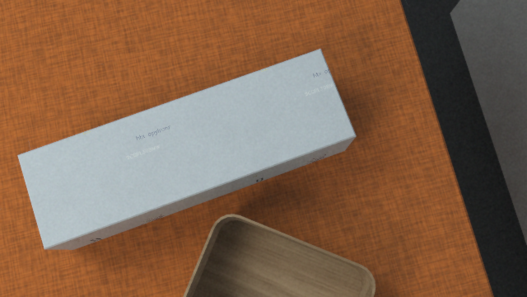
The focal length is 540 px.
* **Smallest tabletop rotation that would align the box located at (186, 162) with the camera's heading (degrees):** 71 degrees
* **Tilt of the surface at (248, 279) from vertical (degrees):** 90 degrees
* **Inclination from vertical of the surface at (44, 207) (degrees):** 90 degrees
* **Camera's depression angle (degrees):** 79 degrees
